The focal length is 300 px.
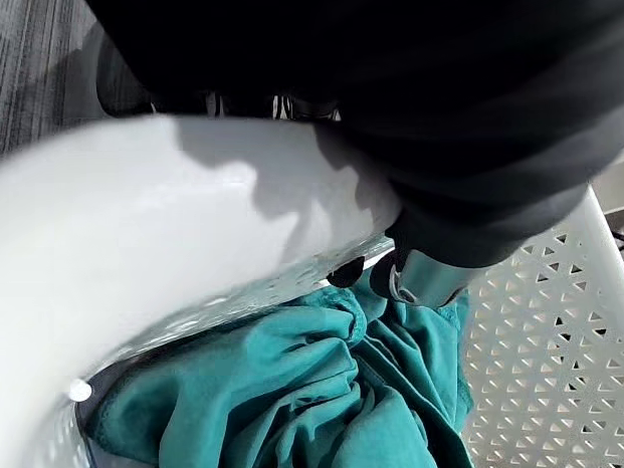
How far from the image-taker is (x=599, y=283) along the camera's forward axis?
0.534ft

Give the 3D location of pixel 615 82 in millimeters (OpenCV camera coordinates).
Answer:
(45, -22, 44)

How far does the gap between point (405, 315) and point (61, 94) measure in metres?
0.822

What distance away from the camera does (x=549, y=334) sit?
18.2 cm

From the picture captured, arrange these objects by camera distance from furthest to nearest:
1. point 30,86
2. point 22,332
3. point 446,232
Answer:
point 30,86 → point 446,232 → point 22,332

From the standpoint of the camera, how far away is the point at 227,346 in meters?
0.101

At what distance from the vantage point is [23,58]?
611 millimetres

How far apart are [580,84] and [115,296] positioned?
0.074 metres

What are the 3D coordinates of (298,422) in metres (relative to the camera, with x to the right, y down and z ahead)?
(-0.004, 0.064, 0.103)

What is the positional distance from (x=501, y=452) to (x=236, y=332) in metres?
0.256

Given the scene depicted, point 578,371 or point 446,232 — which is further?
point 578,371

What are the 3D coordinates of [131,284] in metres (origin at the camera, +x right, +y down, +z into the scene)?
(-0.028, 0.008, 0.047)

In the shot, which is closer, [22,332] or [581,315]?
[22,332]

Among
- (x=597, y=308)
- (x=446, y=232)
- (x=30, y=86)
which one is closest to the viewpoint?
(x=446, y=232)

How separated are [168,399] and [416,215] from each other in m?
0.090

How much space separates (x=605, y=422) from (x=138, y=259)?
28.8 cm

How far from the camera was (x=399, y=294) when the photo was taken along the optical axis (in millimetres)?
105

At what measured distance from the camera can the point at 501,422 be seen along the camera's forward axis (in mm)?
226

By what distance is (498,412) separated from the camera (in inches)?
8.96

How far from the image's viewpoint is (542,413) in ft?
0.672

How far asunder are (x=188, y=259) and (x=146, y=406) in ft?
0.240

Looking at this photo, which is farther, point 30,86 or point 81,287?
point 30,86

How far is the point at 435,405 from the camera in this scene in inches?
5.77
